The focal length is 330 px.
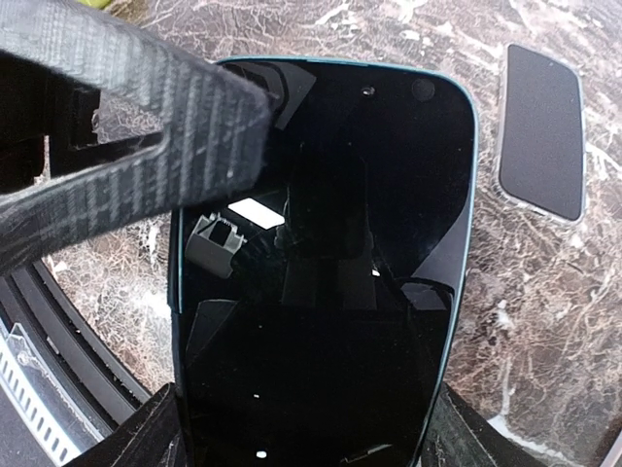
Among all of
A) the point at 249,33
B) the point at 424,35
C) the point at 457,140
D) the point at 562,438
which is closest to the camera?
the point at 457,140

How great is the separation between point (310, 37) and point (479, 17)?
0.16 meters

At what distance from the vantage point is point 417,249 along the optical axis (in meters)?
0.08

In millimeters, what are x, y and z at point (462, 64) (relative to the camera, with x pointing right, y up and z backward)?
(126, 133, -218)

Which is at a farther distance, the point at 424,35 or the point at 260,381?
the point at 424,35

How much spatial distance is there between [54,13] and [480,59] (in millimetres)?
281

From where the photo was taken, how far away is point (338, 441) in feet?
0.27

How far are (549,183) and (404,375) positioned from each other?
0.18 m

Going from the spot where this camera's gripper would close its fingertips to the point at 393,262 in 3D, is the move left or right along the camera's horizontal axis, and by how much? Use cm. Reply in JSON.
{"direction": "right", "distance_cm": 2.2}

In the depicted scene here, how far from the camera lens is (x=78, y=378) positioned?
19.2 centimetres

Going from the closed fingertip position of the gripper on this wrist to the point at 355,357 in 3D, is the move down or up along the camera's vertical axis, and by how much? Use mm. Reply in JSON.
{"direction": "up", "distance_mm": 21}

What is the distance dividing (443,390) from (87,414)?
23.6cm

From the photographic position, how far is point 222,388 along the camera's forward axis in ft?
0.27

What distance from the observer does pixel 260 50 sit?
0.24 meters

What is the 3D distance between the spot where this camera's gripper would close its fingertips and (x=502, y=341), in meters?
0.14

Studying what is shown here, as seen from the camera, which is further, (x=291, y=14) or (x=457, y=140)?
(x=291, y=14)

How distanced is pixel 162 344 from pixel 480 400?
0.651 ft

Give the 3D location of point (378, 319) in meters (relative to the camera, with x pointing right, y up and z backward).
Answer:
(0.019, -0.021, -0.079)

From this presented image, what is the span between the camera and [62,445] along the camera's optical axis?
0.18 m

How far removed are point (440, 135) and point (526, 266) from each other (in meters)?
0.15

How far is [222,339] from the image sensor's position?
0.266 ft

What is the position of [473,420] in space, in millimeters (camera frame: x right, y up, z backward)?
(45, -48, -69)

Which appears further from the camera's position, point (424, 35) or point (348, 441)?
point (424, 35)

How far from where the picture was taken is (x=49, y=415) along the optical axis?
0.18 metres

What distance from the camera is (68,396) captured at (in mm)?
188

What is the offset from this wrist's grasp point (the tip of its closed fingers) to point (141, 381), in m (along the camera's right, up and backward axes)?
(-0.106, -0.045, -0.094)

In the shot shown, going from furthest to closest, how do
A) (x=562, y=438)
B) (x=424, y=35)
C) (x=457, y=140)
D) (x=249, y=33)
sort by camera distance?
(x=249, y=33)
(x=424, y=35)
(x=562, y=438)
(x=457, y=140)
